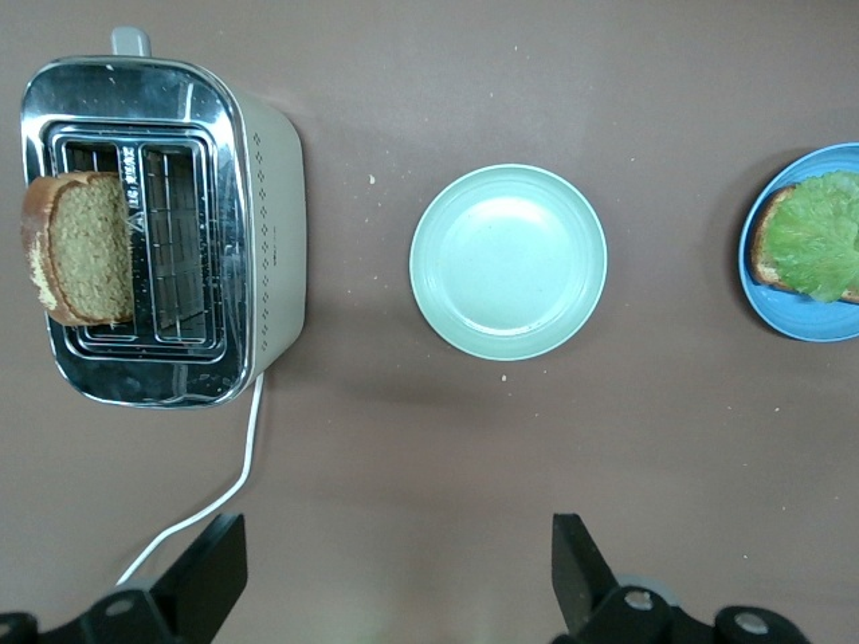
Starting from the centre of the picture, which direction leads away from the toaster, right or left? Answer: Right
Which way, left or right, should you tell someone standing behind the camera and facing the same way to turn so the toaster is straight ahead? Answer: Left
